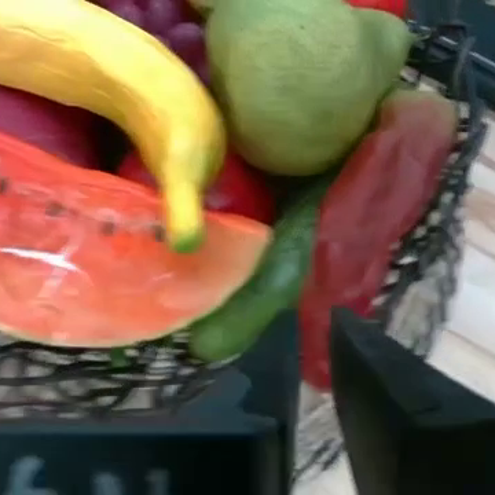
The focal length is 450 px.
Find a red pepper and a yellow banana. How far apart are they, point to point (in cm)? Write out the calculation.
Red pepper: at (382, 190), depth ~ 16.4 cm
Yellow banana: at (55, 48), depth ~ 16.0 cm
Gap across the image ~ 13.0 cm
Depth gap = 16.4 - 16.0 = 0.4 cm
Distance = sqrt(gap across the image**2 + depth gap**2) = sqrt(13.0**2 + 0.4**2) = 13.0 cm
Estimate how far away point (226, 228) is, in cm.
17.2
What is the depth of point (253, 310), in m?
0.189
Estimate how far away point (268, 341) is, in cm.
8.4
